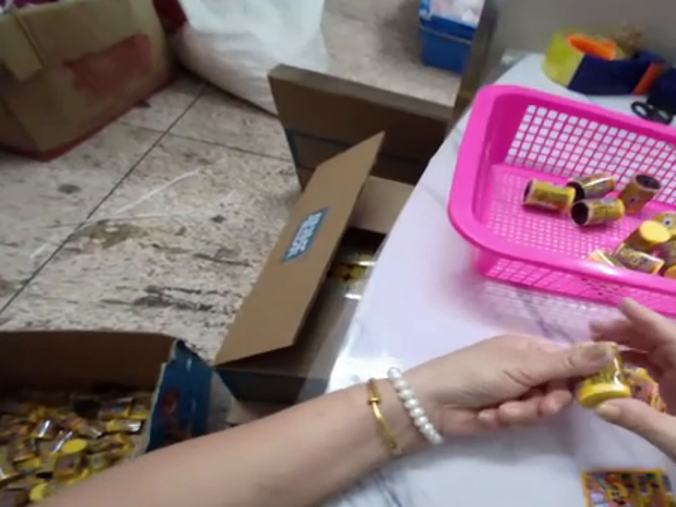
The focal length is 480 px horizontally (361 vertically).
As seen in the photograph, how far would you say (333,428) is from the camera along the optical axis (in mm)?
259

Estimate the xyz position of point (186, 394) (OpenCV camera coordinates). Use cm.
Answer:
(-21.6, 28.0, 80.1)

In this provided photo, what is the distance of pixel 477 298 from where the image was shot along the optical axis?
38.4cm

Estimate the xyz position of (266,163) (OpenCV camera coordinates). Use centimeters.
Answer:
(-16.4, -30.5, 150.0)

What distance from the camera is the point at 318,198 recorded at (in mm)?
851

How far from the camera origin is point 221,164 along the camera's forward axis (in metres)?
1.504

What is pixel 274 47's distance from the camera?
1.515 meters

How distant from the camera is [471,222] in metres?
0.325

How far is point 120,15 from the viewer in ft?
4.408

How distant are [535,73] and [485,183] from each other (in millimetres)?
300

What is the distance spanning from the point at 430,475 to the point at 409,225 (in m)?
0.261

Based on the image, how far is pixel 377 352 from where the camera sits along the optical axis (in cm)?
35.8

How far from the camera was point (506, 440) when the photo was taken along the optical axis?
296 mm

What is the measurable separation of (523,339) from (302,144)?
93.3cm

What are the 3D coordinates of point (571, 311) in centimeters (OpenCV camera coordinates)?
(19.2, 6.1, 37.4)
